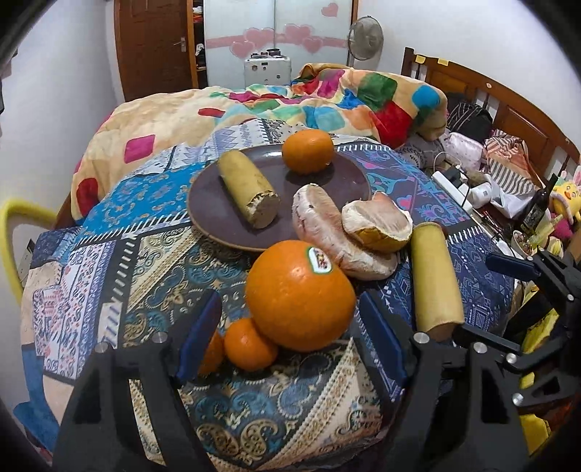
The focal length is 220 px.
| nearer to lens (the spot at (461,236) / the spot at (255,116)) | The spot at (461,236) |
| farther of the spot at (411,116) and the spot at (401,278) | The spot at (411,116) |
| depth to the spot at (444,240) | 165 millimeters |
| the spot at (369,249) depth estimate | 156 millimeters |
